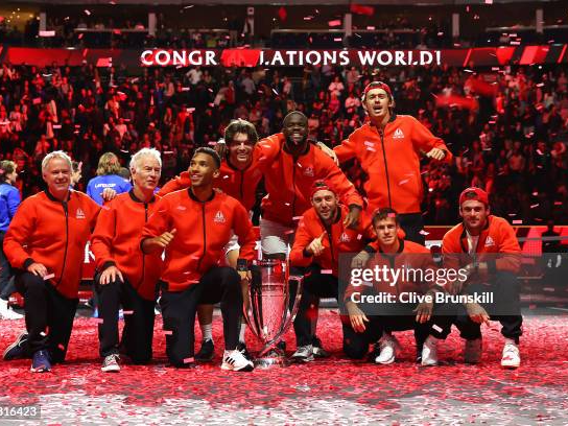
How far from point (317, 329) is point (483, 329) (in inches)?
61.0

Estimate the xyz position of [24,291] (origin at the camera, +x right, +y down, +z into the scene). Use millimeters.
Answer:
(-1746, 530, 6252)

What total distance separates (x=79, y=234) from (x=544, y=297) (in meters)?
7.83

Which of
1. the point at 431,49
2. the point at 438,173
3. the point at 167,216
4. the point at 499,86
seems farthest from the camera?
the point at 431,49

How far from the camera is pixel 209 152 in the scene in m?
6.28

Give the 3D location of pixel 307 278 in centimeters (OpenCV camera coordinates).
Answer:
(17, 48, 686)

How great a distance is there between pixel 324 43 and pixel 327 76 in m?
4.79

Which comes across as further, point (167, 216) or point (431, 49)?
point (431, 49)

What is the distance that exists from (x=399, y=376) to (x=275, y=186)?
197 centimetres

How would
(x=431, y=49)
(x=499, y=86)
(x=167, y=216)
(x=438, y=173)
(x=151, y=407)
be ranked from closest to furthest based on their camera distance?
(x=151, y=407), (x=167, y=216), (x=438, y=173), (x=499, y=86), (x=431, y=49)

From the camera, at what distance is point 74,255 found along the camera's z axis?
644 centimetres

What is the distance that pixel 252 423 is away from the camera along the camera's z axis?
4.42 m

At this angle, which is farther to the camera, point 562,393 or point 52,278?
point 52,278

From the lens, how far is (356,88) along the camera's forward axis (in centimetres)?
2172

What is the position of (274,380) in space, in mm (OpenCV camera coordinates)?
(-60, 1017, 5644)

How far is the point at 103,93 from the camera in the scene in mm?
20986

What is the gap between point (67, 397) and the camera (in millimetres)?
5043

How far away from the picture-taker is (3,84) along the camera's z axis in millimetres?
20994

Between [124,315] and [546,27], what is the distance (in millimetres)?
24455

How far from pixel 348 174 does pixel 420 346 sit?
10016mm

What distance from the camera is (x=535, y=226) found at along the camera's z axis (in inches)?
543

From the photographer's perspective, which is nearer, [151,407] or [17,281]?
[151,407]

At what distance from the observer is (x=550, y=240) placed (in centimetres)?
1299
